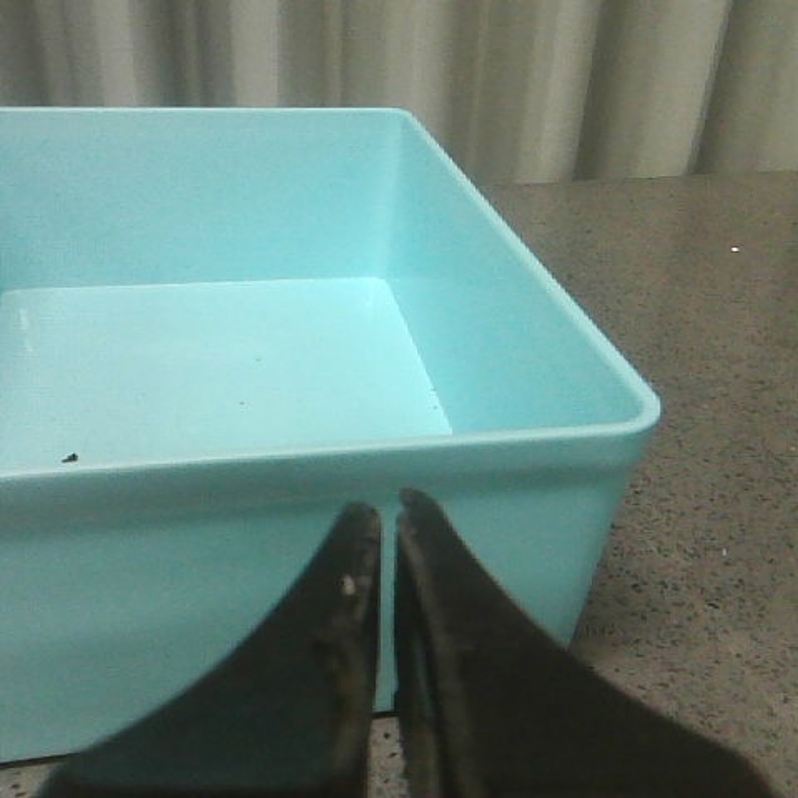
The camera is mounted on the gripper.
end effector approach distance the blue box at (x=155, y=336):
12.1 in
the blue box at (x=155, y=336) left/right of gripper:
left
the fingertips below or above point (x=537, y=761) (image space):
above
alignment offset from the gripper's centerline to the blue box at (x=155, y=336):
left by 4.5 in, then down by 2.5 in
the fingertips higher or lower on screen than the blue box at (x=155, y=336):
lower
